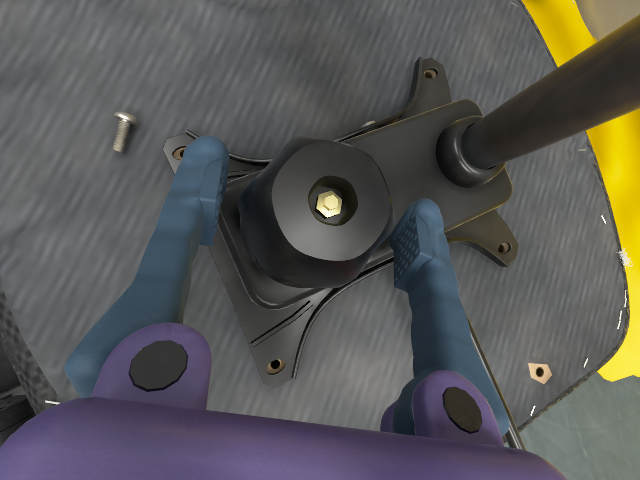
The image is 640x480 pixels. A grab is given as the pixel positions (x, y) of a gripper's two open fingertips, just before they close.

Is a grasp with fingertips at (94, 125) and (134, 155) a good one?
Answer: No

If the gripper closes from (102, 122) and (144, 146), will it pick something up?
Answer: Yes

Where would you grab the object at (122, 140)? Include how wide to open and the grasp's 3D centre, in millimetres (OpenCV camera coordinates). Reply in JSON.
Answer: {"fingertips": [[117, 100], [142, 167]], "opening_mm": 45, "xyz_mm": [-120, -67, 179]}

